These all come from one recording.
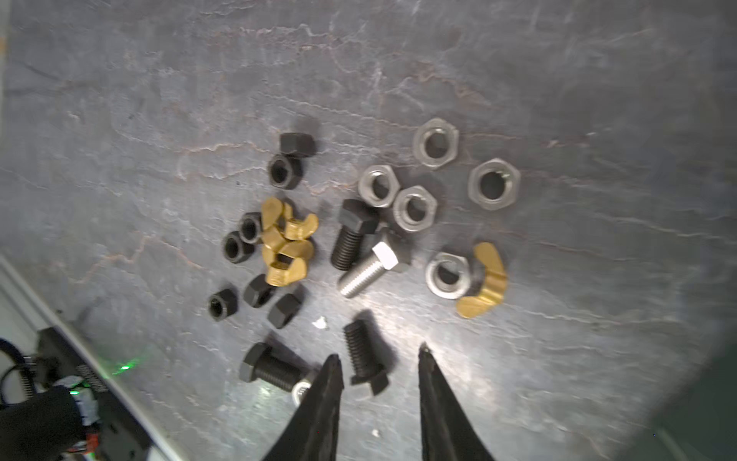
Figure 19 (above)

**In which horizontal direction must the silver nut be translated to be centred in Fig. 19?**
Left

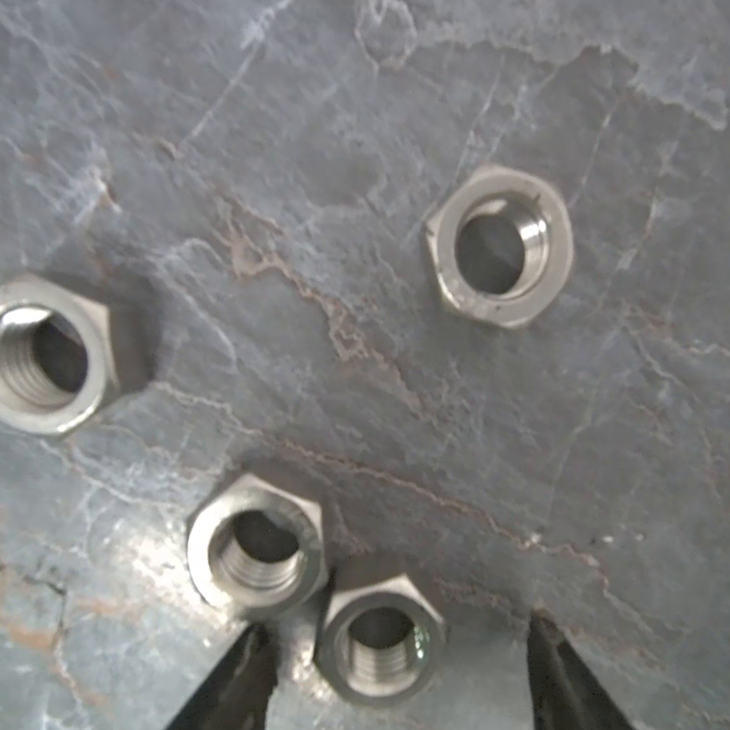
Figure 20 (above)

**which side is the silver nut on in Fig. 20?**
Right

